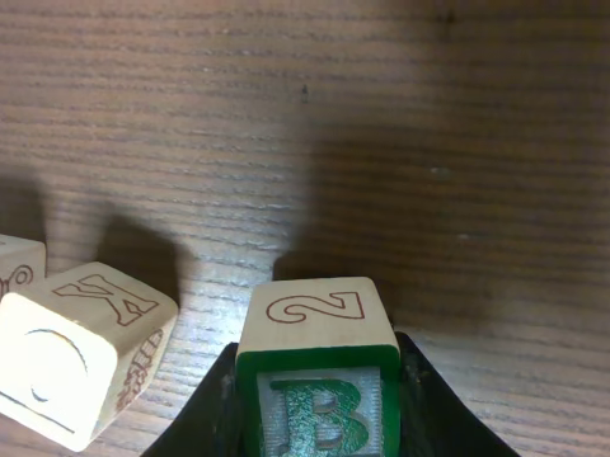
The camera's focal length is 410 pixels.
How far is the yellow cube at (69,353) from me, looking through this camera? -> Approx. 0.090 m
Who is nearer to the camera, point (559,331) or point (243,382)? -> Point (243,382)
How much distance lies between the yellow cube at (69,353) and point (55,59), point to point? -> Approx. 0.079 m
